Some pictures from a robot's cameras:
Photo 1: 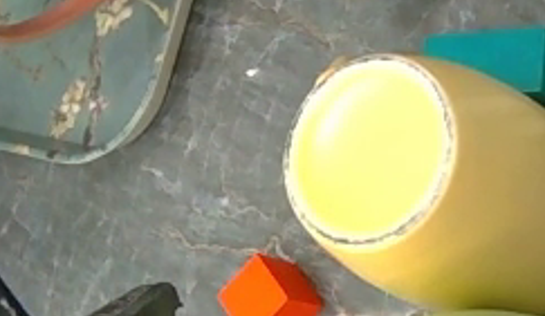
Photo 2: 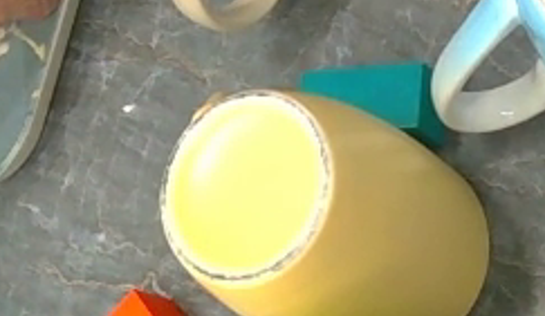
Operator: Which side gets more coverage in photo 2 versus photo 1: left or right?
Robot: right
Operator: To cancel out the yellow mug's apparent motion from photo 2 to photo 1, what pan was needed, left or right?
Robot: right
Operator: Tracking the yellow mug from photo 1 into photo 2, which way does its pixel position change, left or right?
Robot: left
